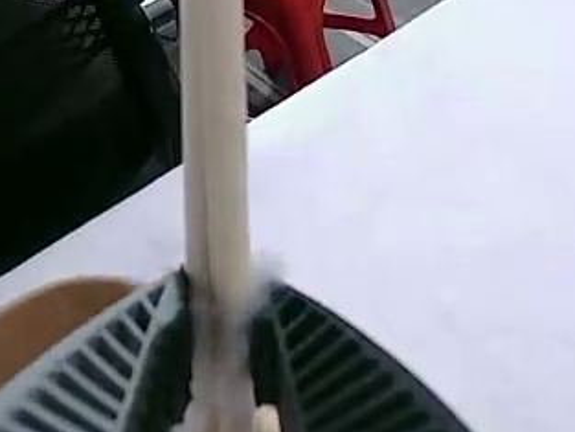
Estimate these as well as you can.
> Range to point x=478, y=217?
[1] 0.390 m
[2] 0.210 m
1
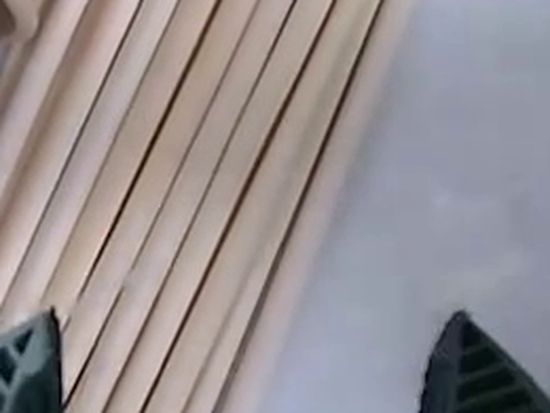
> Range to point x=343, y=312?
[1] 0.348 m
[2] 0.082 m
[3] 0.040 m
[4] 0.169 m
4
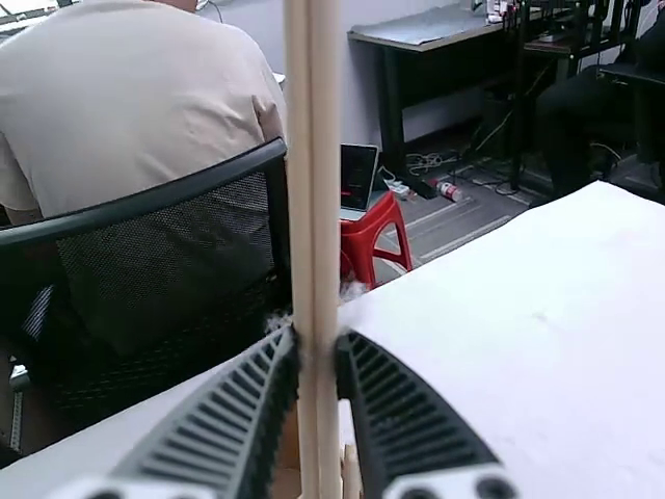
> Range to point x=415, y=409?
[1] 0.061 m
[2] 0.099 m
2
